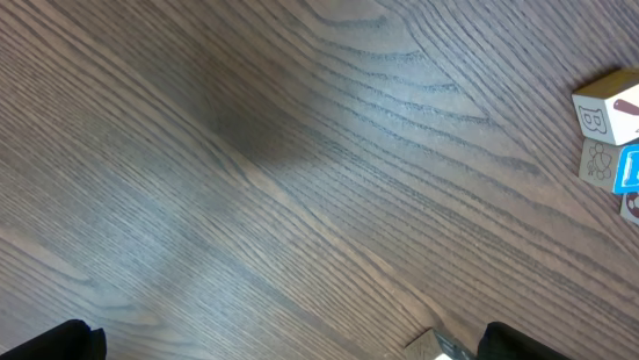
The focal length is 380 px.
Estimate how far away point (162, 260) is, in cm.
29.5
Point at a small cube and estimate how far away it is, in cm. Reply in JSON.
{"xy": [611, 100], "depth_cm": 20.6}
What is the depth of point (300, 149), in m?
0.256
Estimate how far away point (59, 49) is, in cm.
23.8
